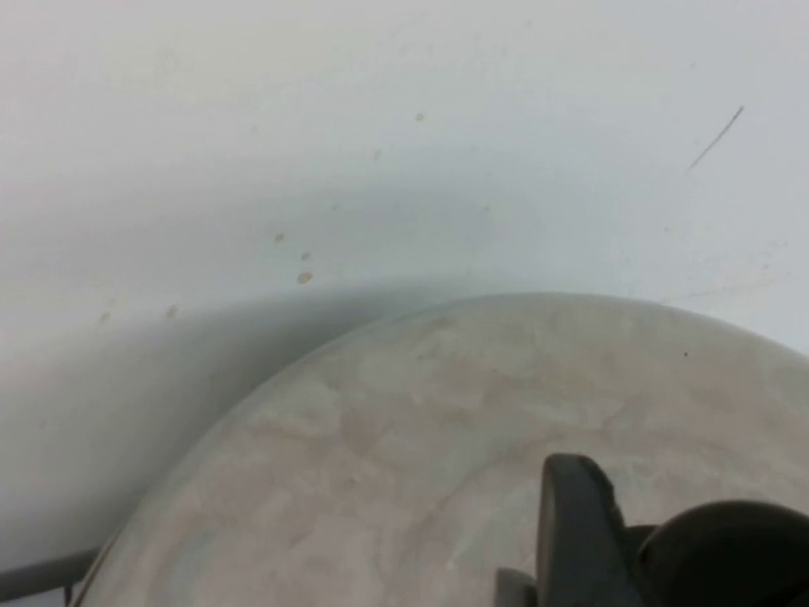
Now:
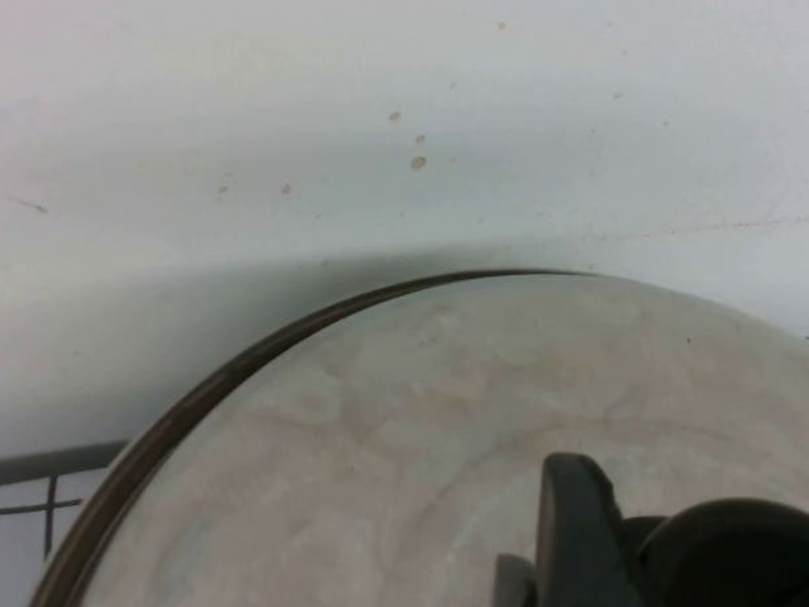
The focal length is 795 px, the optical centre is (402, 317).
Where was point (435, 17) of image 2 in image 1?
[301, 151]
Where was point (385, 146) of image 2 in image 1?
[258, 267]
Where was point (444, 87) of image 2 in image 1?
[313, 212]
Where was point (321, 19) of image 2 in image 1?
[189, 156]
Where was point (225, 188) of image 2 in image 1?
[93, 318]
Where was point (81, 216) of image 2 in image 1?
out of view
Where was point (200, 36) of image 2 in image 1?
[63, 177]
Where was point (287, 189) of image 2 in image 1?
[159, 314]
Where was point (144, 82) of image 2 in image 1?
[4, 223]
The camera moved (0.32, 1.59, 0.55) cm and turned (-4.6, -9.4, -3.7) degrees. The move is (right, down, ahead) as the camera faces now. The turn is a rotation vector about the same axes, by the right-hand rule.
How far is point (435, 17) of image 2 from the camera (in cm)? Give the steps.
In image 1: (301, 151)
Lens distortion: small
Corrected for the turn = (301, 151) rotated by (4.6, 9.4, 3.7) degrees = (444, 82)
Disparity in y = 82 - 17 = 65 px
Pixels from centre = 82 - 317 = -235 px
Depth = (focal length · move down - pixels from centre · move ahead) / disparity = (795 · 1.59 - (-235) · 0.55) / 65 = (1264.05 - (-129.25)) / 65 = 1393.3 / 65 = 21.4 cm
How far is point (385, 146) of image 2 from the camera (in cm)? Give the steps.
In image 1: (258, 267)
Lens distortion: small
Corrected for the turn = (258, 267) rotated by (4.6, 9.4, 3.7) degrees = (395, 199)
Disparity in y = 199 - 146 = 53 px
Pixels from centre = 199 - 317 = -118 px
Depth = (focal length · move down - pixels from centre · move ahead) / disparity = (795 · 1.59 - (-118) · 0.55) / 53 = (1264.05 - (-64.9)) / 53 = 1328.95 / 53 = 25.1 cm
